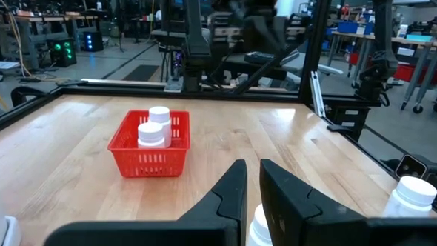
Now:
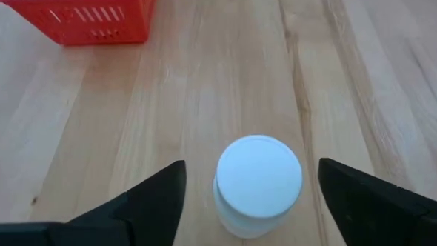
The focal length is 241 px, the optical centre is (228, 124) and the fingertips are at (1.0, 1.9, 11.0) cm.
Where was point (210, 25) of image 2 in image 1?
[218, 167]
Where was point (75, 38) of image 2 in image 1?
[136, 173]
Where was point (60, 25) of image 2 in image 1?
[130, 165]
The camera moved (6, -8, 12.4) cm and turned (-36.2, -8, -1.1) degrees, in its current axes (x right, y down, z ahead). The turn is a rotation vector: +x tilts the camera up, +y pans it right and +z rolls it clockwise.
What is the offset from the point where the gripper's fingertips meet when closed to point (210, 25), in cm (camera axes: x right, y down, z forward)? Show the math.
Match in image 1: (218, 167)
Lens distortion: small
Corrected for the turn = (218, 167) rotated by (36.2, 8, 1.1) degrees = (254, 6)
Shift in x = 254 − 210 = 44 px
Pixels from centre = 254 − 228 = 26 px
Depth = (focal length × move right − pixels from centre × move ahead) ÷ shift = (241 × 6 − 26 × 12.4) ÷ 44 = (1446 − 322.4) ÷ 44 = 1123.6 ÷ 44 = 25.5 cm
Right of the camera = (x − centre x) × depth ÷ focal length = (210 − 228) × 25.5 ÷ 241 = -1.9 cm
Down from the camera = (y − centre y) × depth ÷ focal length = (25 − 124) × 25.5 ÷ 241 = -10.5 cm
Offset = (right, down, depth) − fingertips = (-1.9, -10.5, 25.5) − (1.0, 1.9, 11.0) = (-2.9, -12.4, 14.5) cm
Between the fingers? no
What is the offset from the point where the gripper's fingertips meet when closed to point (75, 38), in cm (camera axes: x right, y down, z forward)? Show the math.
Match in image 1: (136, 173)
Lens distortion: small
Corrected for the turn = (136, 173) rotated by (36.2, 8, 1.1) degrees = (169, 13)
Shift in x = 169 − 75 = 94 px
Pixels from centre = 169 − 228 = -59 px
Depth = (focal length × move right − pixels from centre × move ahead) ÷ shift = (241 × 6 − (-59) × 12.4) ÷ 94 = (1446 − (-731.6)) ÷ 94 = 2177.6 ÷ 94 = 23.2 cm
Right of the camera ≈ -15.0 cm
Down from the camera ≈ -8.4 cm
Offset = (right, down, depth) − fingertips = (-15.0, -8.4, 23.2) − (1.0, 1.9, 11.0) = (-16.0, -10.3, 12.2) cm
Between the fingers? no
